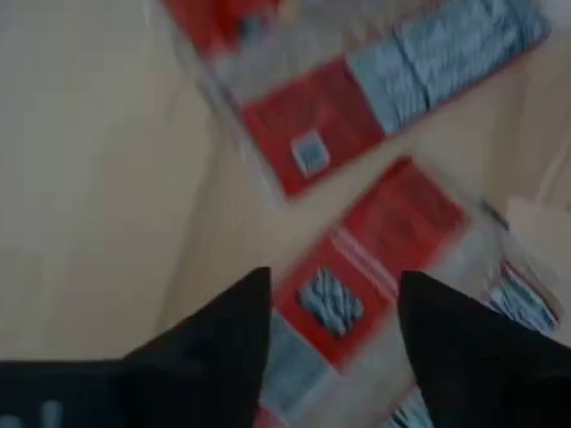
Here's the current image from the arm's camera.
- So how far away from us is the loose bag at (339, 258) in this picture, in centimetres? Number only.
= 16.5
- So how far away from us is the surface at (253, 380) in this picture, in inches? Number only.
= 3.3
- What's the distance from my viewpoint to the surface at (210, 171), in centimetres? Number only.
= 17.1
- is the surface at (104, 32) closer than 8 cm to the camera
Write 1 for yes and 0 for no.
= 0
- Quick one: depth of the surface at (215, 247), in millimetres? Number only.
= 167
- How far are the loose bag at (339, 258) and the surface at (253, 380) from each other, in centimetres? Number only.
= 8.8
